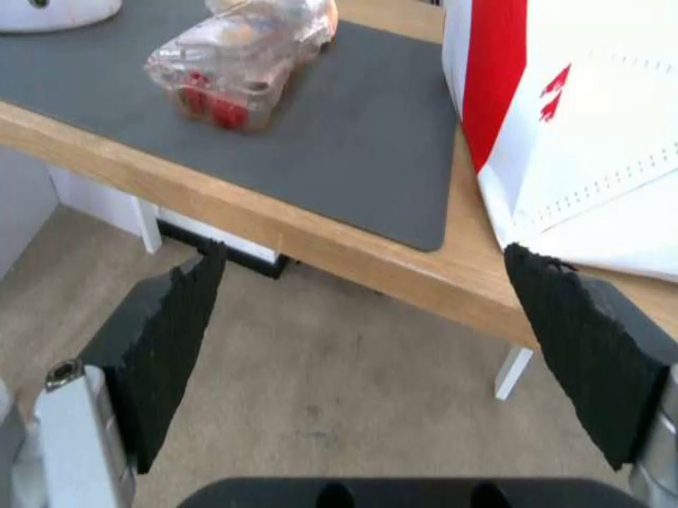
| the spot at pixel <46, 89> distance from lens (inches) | 12 |
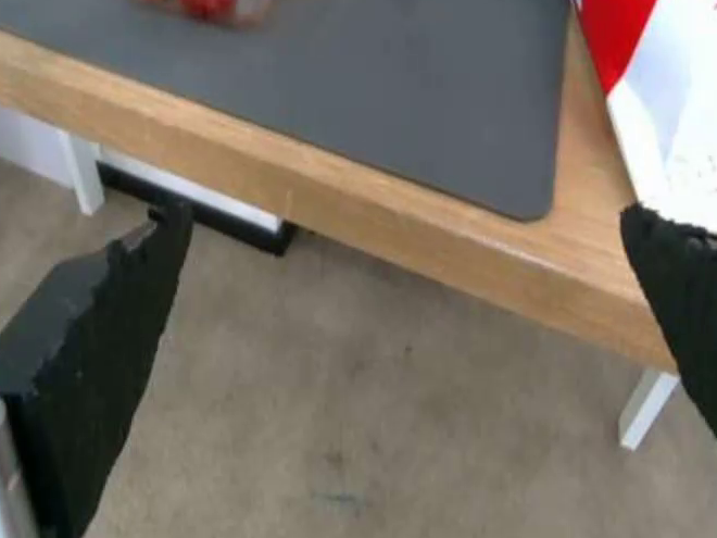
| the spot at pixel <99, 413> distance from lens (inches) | 3 |
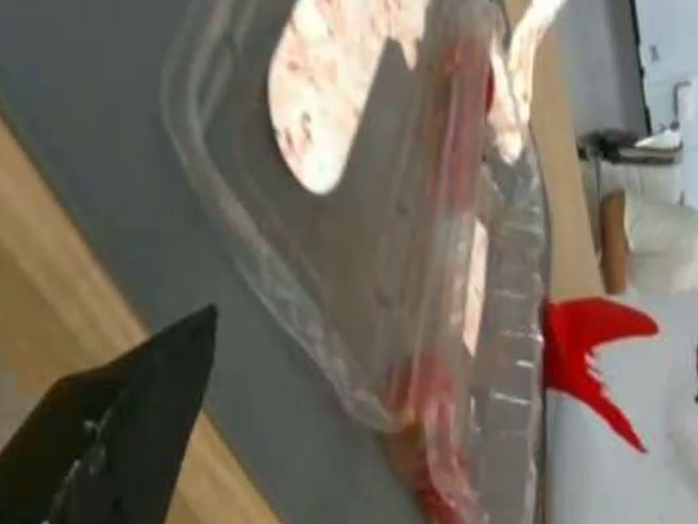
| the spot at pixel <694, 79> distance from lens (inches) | 111 |
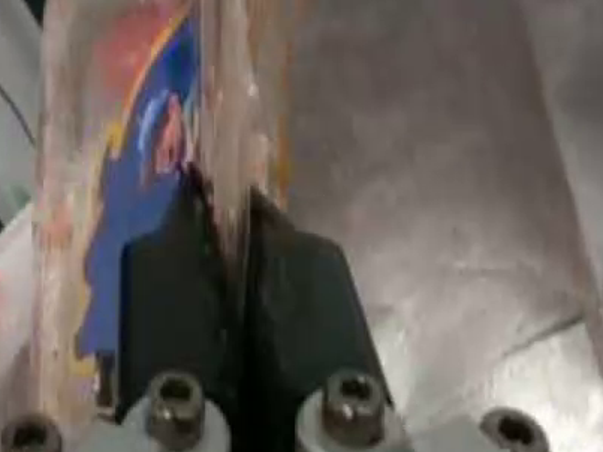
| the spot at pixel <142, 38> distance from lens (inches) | 6 |
